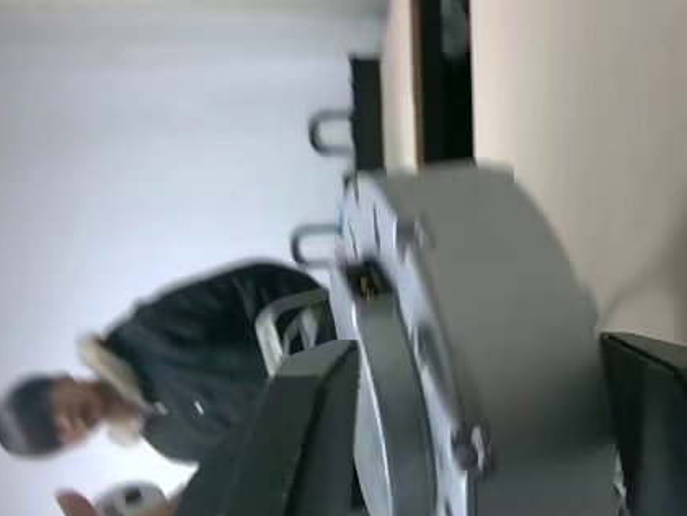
For this image, determine the depth of the point at x=483, y=361.
A) 19.4 centimetres
B) 13.4 centimetres
C) 9.2 centimetres
C) 9.2 centimetres

For this image, determine the depth of the point at x=602, y=459.
A) 2.1 centimetres
B) 4.4 centimetres
C) 9.5 centimetres
C) 9.5 centimetres

For this image, determine the depth of the point at x=678, y=355.
A) 40.5 centimetres
B) 8.4 centimetres
C) 3.8 centimetres
D) 18.4 centimetres
B) 8.4 centimetres

